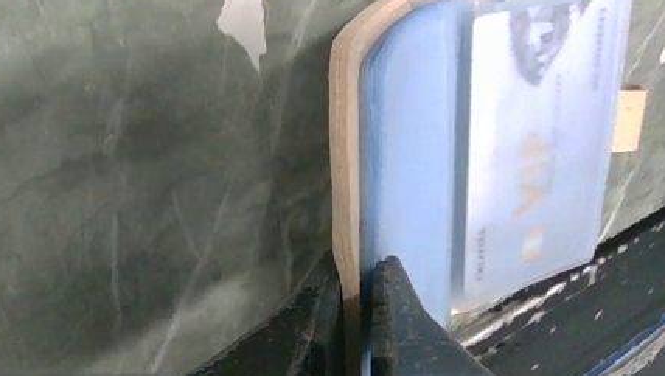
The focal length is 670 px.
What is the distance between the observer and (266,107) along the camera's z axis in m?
0.152

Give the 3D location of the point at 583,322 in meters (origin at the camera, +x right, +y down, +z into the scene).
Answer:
(0.105, 0.056, 0.272)

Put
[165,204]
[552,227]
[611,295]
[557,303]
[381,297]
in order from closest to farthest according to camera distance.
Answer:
[381,297], [165,204], [552,227], [557,303], [611,295]

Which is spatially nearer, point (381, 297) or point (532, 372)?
point (381, 297)

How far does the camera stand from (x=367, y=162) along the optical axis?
15.9 cm

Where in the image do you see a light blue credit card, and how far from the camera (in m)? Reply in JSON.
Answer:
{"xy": [536, 145], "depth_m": 0.197}

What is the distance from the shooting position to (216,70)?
143 mm

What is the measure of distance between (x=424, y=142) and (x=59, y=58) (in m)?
0.086

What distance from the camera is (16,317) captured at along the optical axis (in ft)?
0.447

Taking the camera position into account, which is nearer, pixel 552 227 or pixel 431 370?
pixel 431 370

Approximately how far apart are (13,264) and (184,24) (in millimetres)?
57

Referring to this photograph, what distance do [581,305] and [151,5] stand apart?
8.29 inches

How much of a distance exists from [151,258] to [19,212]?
0.095 feet

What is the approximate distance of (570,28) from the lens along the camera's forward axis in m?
0.187

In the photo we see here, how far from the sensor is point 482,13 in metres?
0.168

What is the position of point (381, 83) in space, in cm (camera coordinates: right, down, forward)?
(1.2, -2.4, 15.5)

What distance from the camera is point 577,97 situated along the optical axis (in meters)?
0.199

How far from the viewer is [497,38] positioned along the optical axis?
0.567ft
